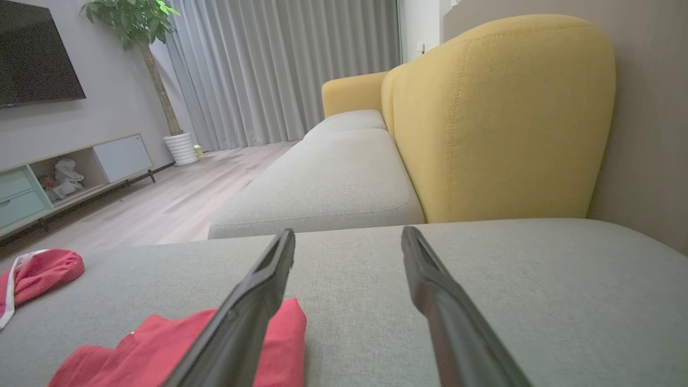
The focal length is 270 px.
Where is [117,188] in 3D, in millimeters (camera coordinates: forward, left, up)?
(2695, 2360, 272)

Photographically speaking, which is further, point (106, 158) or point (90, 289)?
point (106, 158)

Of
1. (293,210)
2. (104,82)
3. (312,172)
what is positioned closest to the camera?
(293,210)

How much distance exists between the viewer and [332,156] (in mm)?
981

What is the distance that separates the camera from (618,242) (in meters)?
0.352

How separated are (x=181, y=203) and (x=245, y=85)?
2.354 meters

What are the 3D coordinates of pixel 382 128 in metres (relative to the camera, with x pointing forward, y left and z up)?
(1.667, -0.240, 0.545)

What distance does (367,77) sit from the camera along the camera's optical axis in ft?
8.759

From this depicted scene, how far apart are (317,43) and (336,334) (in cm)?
383.9

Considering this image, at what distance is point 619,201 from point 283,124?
3.816 meters

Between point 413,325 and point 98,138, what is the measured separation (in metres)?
3.432

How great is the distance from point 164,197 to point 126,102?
1546mm

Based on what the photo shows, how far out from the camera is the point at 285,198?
27.70 inches

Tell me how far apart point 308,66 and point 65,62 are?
242.6 cm

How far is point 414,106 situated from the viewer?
762 millimetres

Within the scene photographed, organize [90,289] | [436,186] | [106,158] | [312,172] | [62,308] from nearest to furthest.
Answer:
[62,308] < [90,289] < [436,186] < [312,172] < [106,158]

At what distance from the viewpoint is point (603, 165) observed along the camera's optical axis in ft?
1.608

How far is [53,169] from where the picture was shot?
204.8 centimetres

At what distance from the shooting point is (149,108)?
10.185 feet

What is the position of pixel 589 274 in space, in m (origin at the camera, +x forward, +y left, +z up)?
(0.293, -0.281, -0.068)

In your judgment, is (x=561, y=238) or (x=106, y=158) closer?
(x=561, y=238)

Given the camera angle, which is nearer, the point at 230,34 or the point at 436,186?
the point at 436,186

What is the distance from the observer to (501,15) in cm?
84.2
